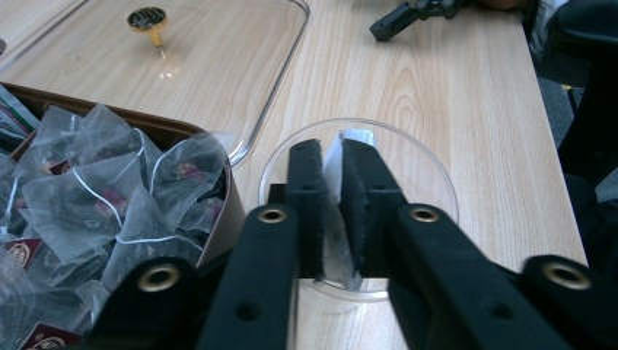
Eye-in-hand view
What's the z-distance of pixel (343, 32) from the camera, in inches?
approx. 12.8 inches
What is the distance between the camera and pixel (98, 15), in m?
approx. 0.333 metres
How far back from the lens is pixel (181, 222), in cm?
approx. 14.1 centimetres
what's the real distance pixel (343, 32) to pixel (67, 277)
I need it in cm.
approx. 30.4 centimetres
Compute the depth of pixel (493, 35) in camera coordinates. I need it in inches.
approx. 12.9 inches
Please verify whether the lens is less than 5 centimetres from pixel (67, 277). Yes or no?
no
